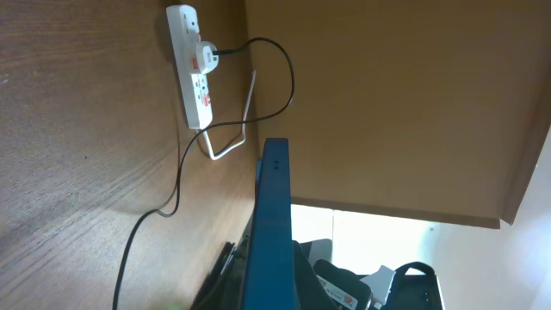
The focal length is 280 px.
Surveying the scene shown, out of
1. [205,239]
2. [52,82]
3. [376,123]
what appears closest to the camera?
[52,82]

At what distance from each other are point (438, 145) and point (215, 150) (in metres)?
0.637

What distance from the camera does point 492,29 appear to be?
672mm

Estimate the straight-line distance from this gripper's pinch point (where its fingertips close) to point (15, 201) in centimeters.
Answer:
27.2

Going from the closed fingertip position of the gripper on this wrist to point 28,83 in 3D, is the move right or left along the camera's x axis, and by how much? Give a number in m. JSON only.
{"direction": "left", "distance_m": 0.223}

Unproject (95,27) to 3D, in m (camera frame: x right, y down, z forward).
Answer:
(-0.206, -0.146, 0.316)

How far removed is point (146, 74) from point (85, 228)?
0.722ft

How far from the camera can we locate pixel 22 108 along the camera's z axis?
24.6 cm

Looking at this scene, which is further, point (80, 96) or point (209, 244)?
point (209, 244)

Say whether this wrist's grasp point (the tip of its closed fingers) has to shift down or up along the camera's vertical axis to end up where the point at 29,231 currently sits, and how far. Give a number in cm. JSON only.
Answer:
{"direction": "down", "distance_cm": 3.6}

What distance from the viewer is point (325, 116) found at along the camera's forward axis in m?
0.860

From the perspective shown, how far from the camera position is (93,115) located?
31.7cm

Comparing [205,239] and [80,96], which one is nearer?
[80,96]

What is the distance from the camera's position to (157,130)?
42.9cm

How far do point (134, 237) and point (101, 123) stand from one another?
0.165 meters

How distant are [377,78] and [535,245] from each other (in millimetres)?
2481

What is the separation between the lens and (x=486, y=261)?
2.368 meters

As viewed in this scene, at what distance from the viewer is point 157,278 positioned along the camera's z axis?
1.448 ft

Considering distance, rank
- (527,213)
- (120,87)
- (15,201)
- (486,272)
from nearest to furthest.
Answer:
(15,201) < (120,87) < (527,213) < (486,272)

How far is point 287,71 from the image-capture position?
0.837 metres

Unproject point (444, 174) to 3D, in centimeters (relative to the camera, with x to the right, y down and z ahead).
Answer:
(51.1, 5.7, 84.2)

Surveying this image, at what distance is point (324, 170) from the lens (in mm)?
937

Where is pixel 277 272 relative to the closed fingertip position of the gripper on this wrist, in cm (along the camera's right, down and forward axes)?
(0.1, -0.3, -2.2)

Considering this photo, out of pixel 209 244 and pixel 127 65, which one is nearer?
pixel 127 65

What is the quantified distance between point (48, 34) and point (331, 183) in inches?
32.49

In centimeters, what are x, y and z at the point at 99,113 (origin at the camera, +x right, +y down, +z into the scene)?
(-20.7, -5.0, 32.5)

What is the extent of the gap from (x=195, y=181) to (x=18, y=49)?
1.141 feet
